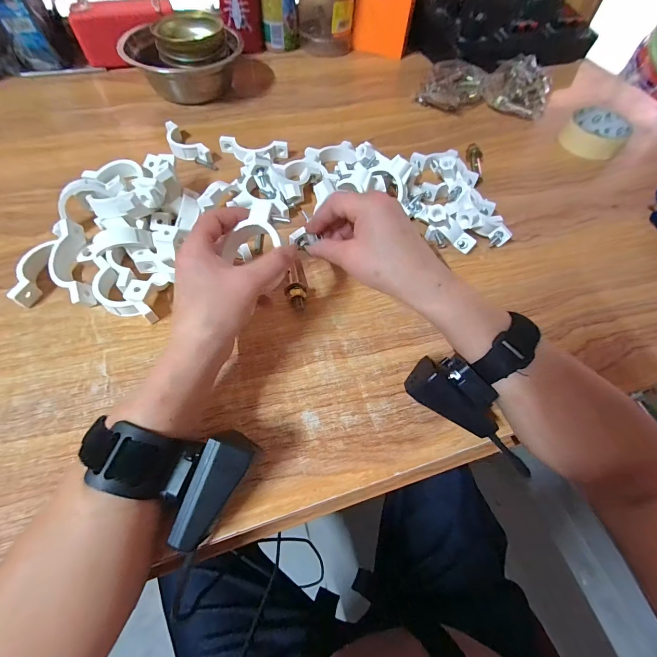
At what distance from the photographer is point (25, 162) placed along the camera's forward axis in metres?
0.42

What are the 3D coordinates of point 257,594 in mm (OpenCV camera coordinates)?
(-92, 348, 431)

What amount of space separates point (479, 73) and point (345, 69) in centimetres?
23.2

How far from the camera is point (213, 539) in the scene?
227 millimetres

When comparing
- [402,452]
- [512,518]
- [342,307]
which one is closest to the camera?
[402,452]

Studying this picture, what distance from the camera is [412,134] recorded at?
49.1 centimetres

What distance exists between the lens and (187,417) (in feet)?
0.68

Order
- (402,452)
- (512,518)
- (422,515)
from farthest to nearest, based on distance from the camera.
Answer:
(512,518) → (422,515) → (402,452)

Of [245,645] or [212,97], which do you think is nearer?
[245,645]

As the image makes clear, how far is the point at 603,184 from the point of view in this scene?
0.45 m

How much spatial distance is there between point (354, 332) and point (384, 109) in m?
0.40

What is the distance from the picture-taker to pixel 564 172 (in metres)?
0.46

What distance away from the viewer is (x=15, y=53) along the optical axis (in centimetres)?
51.5

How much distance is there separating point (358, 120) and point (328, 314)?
350 millimetres

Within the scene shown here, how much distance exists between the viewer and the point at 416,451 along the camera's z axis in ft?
0.86

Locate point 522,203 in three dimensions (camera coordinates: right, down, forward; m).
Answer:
(0.247, -0.160, 0.421)

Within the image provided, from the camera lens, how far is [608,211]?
42.5 centimetres

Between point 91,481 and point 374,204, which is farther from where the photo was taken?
point 374,204

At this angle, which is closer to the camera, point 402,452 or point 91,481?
point 91,481

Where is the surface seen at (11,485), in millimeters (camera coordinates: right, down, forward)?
(-227, 113, 237)

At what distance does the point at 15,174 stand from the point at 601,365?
68.9 cm

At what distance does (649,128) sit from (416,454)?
710 mm

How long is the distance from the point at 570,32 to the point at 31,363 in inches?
40.42
